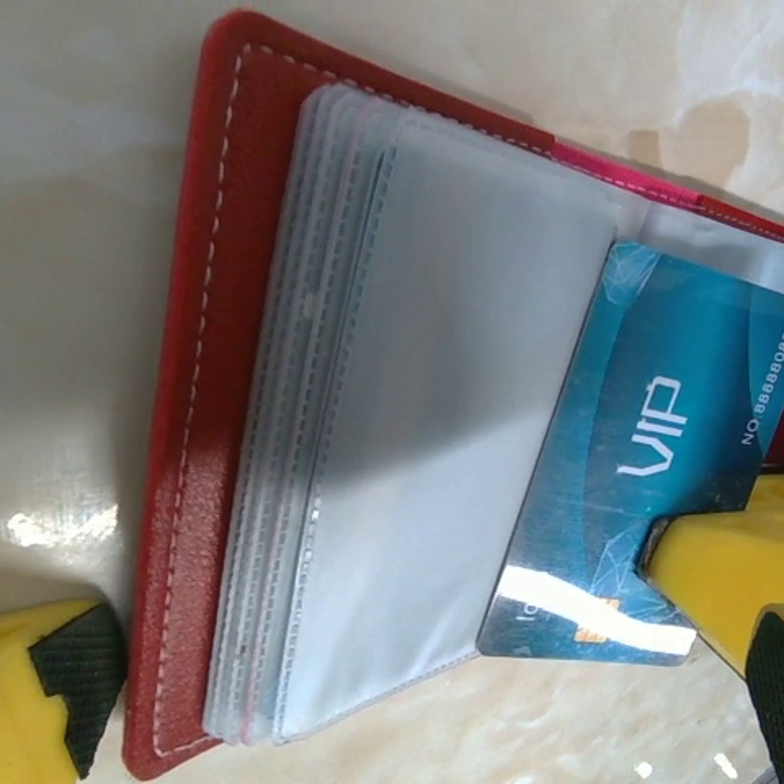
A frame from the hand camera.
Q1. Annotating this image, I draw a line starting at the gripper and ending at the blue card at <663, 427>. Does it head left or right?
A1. right

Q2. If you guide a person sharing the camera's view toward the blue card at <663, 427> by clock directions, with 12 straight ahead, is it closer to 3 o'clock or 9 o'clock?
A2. 3 o'clock

